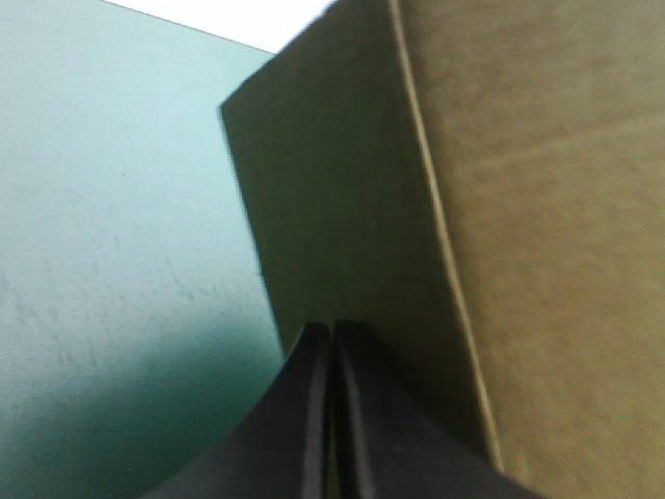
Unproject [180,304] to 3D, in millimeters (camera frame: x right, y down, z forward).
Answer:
(-100, 54, 347)

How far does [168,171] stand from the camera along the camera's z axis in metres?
0.40

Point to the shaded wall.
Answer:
[343,228]

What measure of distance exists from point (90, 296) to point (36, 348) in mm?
42

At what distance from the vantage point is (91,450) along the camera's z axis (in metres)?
0.27

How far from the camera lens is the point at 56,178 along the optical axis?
33.9cm

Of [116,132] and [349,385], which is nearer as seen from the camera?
[349,385]

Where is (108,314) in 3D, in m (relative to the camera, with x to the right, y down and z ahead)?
(-0.133, 0.055, 0.314)

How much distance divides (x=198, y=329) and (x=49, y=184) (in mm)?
134

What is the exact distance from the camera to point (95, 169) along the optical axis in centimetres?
36.0

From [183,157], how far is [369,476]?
0.38 metres

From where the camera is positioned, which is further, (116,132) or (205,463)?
(116,132)

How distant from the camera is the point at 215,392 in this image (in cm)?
33.0

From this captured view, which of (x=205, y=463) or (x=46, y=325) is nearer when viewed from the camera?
(x=205, y=463)

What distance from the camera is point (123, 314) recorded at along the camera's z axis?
32.0cm

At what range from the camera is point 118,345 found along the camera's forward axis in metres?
0.31

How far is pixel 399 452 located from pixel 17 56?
0.41 metres

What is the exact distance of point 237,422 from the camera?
0.33m
